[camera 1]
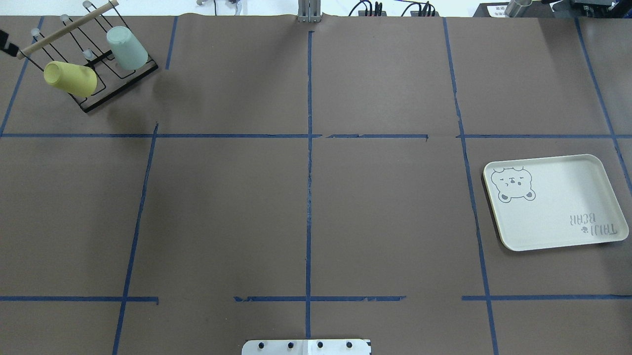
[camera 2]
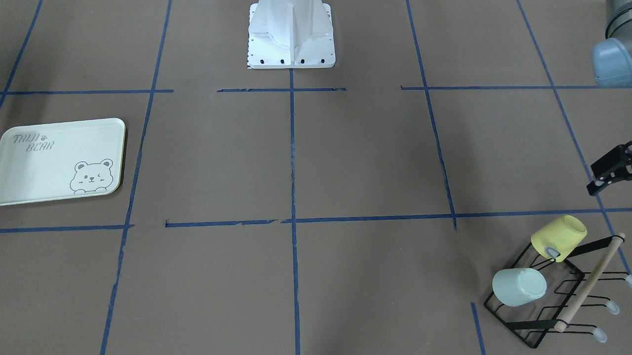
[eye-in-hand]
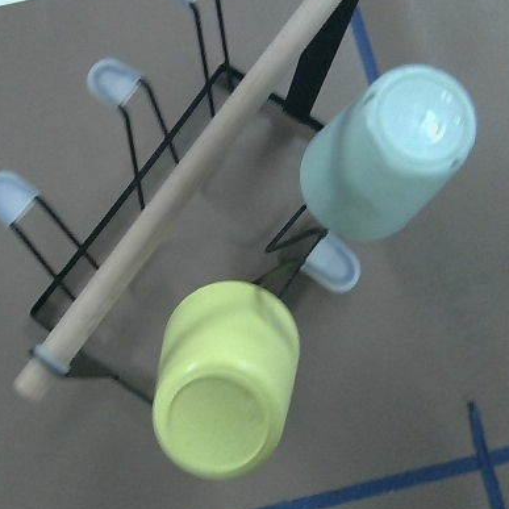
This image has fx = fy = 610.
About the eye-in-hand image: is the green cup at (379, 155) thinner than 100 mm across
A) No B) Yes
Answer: B) Yes
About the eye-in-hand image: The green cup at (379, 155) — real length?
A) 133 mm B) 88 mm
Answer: B) 88 mm
